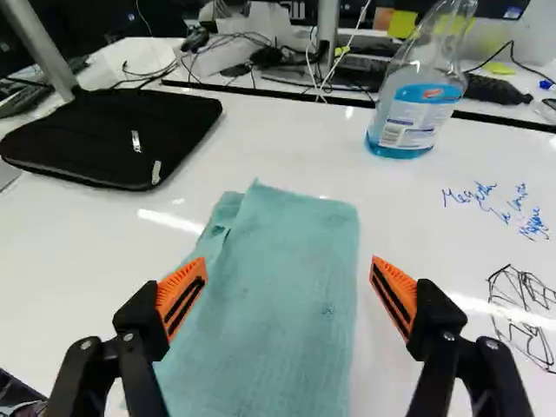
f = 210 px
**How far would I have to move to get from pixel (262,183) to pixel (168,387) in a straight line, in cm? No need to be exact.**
roughly 26 cm

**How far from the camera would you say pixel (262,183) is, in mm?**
roughly 333 mm

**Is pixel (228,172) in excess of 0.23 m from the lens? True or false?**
true

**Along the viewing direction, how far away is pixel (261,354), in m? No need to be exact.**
roughly 0.18 m

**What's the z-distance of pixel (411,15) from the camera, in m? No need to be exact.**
roughly 0.46 m

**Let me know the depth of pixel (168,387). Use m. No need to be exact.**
roughly 0.16 m

